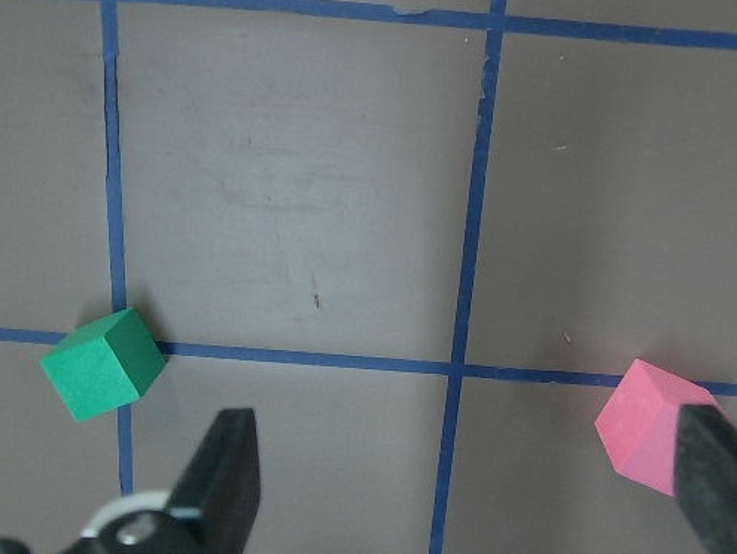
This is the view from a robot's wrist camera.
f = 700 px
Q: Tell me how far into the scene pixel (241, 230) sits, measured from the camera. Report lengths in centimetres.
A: 47.5 centimetres.
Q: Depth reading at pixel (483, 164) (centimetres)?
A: 44.8 centimetres.
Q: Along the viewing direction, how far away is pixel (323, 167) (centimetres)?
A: 45.7 centimetres.
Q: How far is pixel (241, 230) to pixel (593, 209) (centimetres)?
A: 23.5 centimetres.
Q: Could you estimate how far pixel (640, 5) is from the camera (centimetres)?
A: 40.9 centimetres.
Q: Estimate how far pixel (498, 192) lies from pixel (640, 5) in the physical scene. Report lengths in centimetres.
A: 14.4 centimetres.
